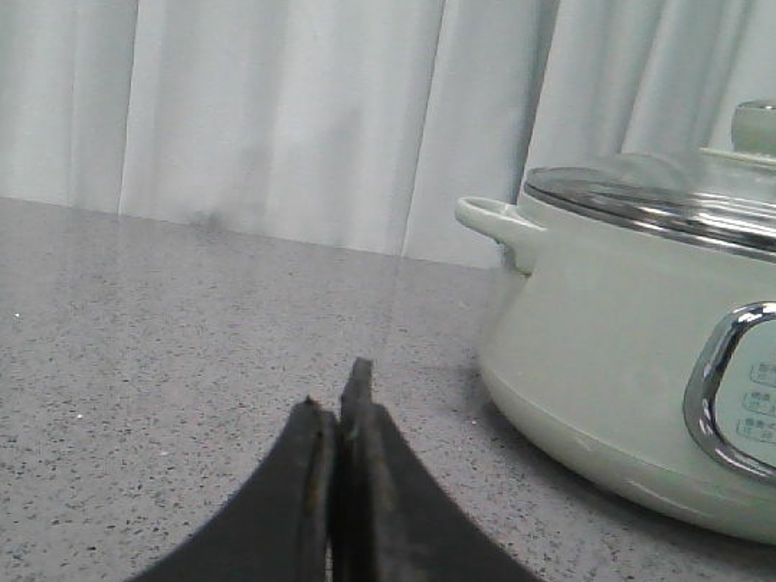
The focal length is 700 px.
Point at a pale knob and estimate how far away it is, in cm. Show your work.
Pixel: (766, 130)
Edges: (768, 101), (768, 156)
Span in pixels = 156 − 101 = 55 px
True span ≈ 2.7 cm
Distance = focal length × true span / span in pixels = 700 × 2.7 / 55 = 34.4 cm
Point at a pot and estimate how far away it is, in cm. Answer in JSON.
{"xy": [603, 368], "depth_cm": 31.7}
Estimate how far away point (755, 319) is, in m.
0.279
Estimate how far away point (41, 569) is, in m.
0.241
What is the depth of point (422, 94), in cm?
74.0
